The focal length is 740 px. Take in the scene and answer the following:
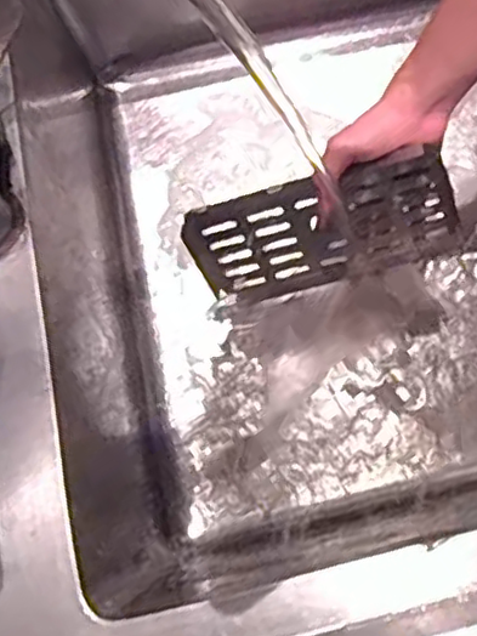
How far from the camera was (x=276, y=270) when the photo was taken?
2.096 ft

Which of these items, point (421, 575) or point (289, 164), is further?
point (289, 164)

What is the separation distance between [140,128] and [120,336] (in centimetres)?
23.3

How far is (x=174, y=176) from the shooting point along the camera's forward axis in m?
0.81

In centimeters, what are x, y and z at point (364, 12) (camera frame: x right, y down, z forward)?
(14.1, -34.4, 79.6)

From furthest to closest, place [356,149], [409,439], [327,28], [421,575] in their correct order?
1. [327,28]
2. [409,439]
3. [356,149]
4. [421,575]

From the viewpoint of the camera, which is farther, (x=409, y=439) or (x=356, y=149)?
(x=409, y=439)

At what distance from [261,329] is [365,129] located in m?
0.28

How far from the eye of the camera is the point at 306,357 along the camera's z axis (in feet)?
2.45

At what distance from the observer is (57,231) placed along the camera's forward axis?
1.823ft

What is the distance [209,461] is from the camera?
0.74 m

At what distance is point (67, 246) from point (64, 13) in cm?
32.7

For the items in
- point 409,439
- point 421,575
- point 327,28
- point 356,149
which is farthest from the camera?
point 327,28

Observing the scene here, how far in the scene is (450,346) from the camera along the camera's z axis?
0.74 m

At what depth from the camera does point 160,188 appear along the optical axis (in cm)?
80.4

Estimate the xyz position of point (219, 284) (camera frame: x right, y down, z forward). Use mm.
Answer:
(-16, -30, 656)

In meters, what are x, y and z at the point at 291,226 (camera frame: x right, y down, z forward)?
(0.044, -0.076, 0.605)

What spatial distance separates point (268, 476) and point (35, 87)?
1.542 feet

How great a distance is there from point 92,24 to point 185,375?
38.3 cm

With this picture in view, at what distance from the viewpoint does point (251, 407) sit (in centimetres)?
74.7

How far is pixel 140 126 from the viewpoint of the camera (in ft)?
2.71

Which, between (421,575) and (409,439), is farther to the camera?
(409,439)

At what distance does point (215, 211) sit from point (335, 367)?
23.0 centimetres
